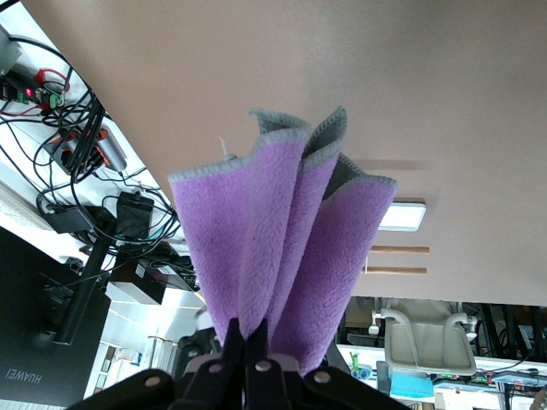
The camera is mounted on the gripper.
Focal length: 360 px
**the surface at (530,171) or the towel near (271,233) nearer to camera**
The towel near (271,233).

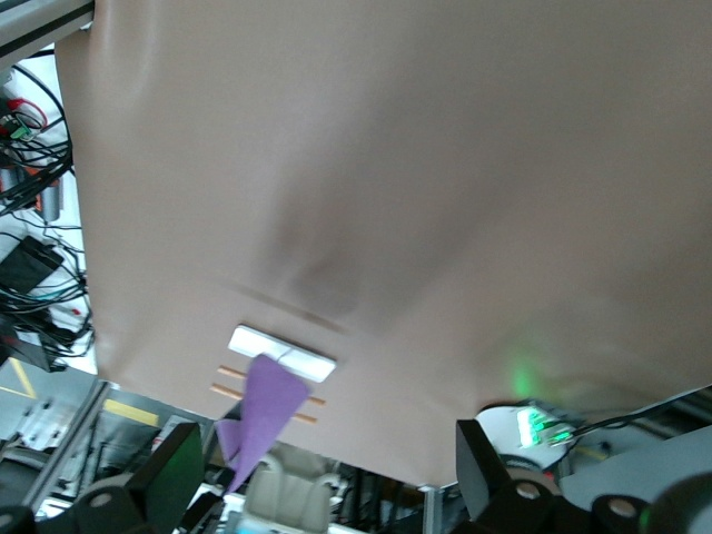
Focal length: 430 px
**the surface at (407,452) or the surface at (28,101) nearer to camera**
The surface at (28,101).

